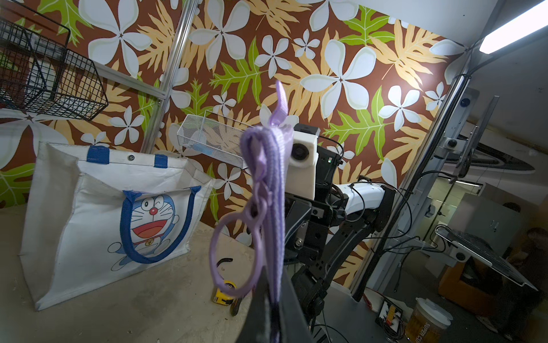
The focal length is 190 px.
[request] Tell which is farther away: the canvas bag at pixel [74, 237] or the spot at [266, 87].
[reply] The spot at [266, 87].
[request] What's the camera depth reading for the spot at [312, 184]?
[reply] Around 23.5 cm.
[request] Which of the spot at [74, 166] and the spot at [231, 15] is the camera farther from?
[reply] The spot at [231, 15].
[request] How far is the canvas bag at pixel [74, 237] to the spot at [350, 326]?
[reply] Around 72.4 cm.
